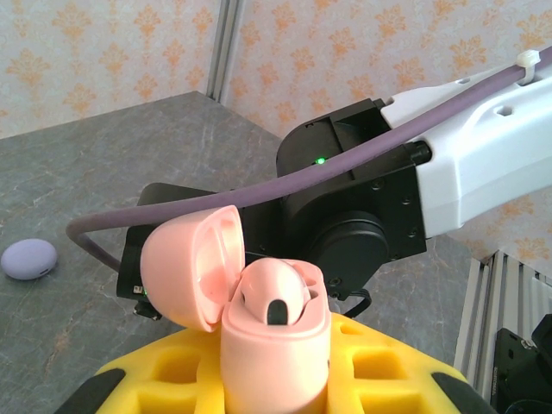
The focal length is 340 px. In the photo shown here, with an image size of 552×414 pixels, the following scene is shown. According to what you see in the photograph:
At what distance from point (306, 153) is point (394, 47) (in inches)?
22.01

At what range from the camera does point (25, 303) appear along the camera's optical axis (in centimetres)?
34.1

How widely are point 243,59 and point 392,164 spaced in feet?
2.456

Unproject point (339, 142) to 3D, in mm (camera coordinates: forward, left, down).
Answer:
(166, -33, -32)

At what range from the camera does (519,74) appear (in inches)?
5.68

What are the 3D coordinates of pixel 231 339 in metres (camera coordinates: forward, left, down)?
(0.061, 0.007, 0.024)

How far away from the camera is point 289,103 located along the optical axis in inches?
30.77

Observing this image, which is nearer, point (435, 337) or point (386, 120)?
point (386, 120)

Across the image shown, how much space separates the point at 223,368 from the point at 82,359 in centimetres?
32.6

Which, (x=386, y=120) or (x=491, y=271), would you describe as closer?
(x=386, y=120)

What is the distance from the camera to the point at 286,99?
781 mm

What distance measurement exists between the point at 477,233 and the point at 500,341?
0.255 meters

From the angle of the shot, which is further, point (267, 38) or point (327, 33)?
point (267, 38)

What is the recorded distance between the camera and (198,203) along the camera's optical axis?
0.125m

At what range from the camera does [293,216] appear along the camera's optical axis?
15.0 centimetres

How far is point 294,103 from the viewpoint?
30.45 inches

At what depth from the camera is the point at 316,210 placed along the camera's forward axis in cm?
14.7

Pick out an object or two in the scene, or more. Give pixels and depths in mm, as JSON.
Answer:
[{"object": "lilac case", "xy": [29, 260], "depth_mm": 357}]
